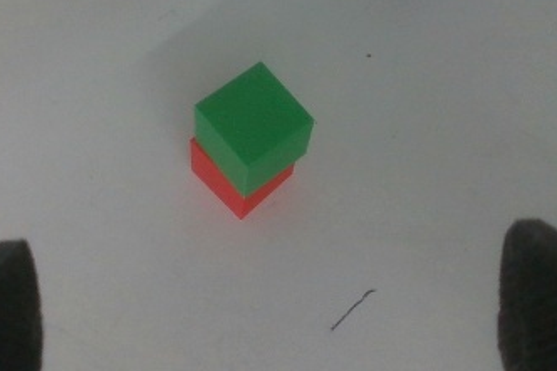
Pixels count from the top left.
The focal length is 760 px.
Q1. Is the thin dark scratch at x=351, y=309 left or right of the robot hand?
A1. right

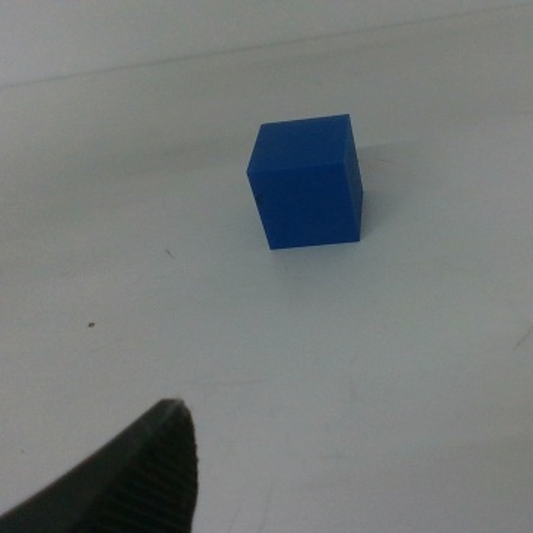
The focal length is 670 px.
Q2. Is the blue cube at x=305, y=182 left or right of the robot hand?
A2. left

